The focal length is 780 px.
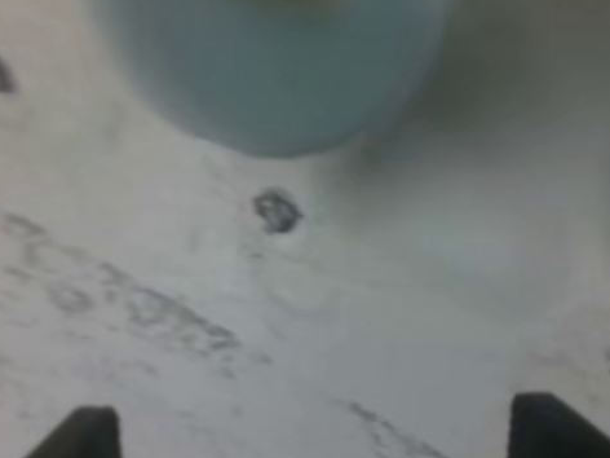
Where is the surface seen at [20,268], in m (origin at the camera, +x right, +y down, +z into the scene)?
(-0.072, 0.010, 0.196)

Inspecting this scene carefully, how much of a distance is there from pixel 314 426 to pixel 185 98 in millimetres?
100

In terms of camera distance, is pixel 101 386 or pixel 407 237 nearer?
pixel 407 237

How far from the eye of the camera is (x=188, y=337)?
0.631ft

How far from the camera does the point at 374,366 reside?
183mm

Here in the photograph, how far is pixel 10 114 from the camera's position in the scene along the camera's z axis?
18.0 cm

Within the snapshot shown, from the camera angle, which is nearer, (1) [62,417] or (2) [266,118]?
(2) [266,118]

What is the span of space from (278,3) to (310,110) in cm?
3.5

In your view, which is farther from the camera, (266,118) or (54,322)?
(54,322)

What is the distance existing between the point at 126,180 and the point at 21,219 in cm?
3.1

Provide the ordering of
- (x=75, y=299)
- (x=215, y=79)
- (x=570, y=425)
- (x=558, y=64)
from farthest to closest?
(x=75, y=299) > (x=558, y=64) > (x=215, y=79) > (x=570, y=425)

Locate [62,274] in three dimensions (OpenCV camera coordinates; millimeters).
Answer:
(-61, 12, 194)

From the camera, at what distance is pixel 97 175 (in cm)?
18.1

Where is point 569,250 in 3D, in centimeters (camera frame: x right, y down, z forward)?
(5.4, 0.4, 16.2)

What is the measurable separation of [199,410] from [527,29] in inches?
4.72

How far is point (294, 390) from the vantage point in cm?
19.1

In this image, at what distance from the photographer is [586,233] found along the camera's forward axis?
0.160m

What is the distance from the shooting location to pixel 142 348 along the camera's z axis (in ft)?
0.646

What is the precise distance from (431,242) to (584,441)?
72 mm

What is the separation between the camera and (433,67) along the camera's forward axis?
0.155m

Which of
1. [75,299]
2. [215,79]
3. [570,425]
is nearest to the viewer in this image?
[570,425]

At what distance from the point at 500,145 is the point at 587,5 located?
0.029 meters

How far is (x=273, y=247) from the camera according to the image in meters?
0.178
